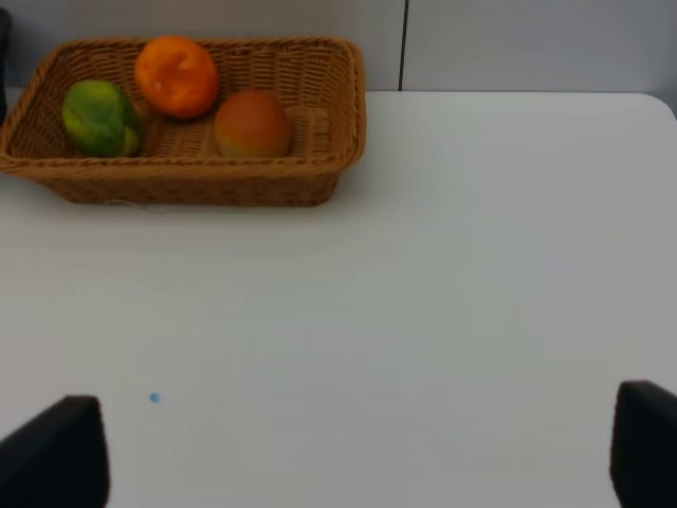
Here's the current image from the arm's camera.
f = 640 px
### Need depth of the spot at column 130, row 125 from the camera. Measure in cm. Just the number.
54.9

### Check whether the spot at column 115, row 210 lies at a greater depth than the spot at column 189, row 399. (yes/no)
Yes.

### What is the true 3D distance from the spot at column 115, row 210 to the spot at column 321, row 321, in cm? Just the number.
21.9

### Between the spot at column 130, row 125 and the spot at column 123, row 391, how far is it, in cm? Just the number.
23.7

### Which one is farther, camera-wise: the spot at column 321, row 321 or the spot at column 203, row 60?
spot at column 203, row 60

